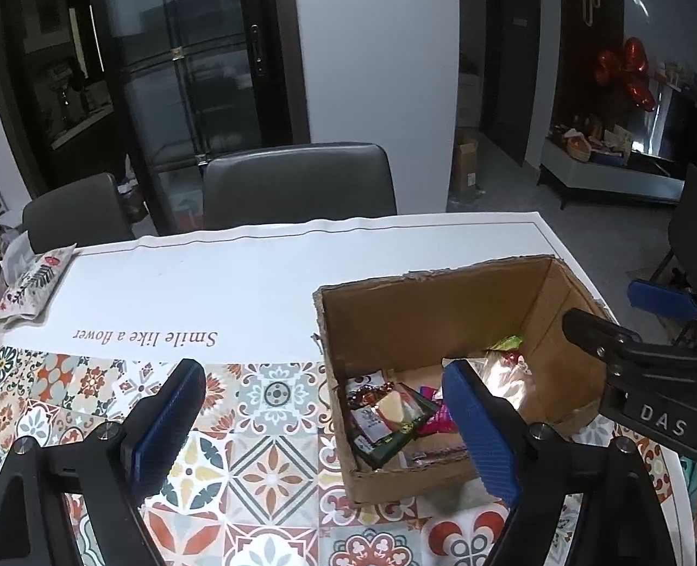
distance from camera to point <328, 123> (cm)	117.1
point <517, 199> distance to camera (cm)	202.0
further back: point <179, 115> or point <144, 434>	point <179, 115>
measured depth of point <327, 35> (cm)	92.9
